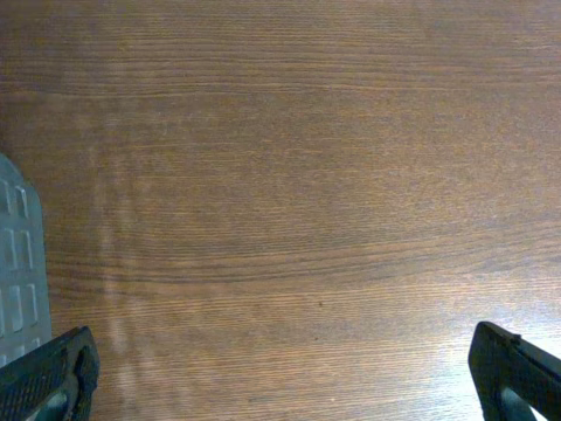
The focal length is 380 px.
How far away from the viewer does point (167, 59) sit? -> Along the camera's viewing axis, point (167, 59) is 33.8 centimetres out.
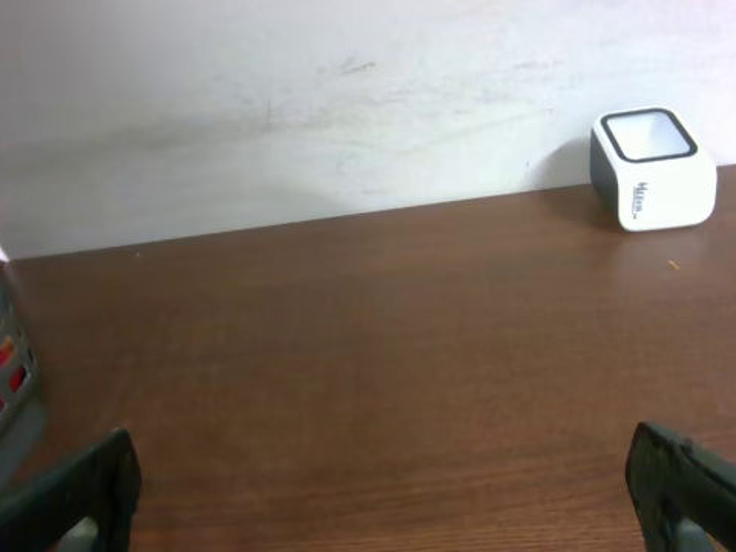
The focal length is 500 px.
How far away from the viewer does point (704, 273) sit? -> Along the camera's viewing axis, point (704, 273) is 40.5 centimetres out.
